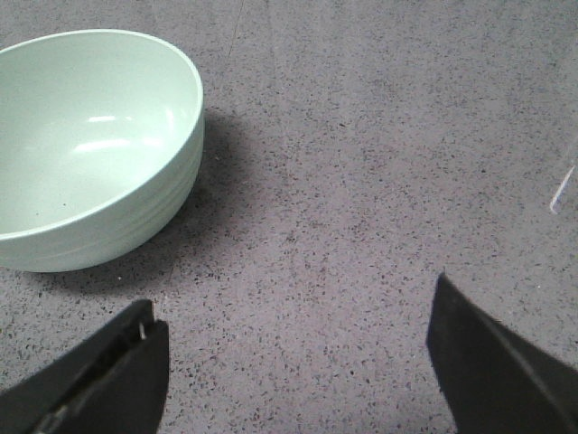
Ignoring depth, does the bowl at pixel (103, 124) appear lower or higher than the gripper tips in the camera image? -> higher
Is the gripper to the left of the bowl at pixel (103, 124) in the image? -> no
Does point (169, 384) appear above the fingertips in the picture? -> no
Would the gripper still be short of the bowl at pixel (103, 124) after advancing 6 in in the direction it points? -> yes
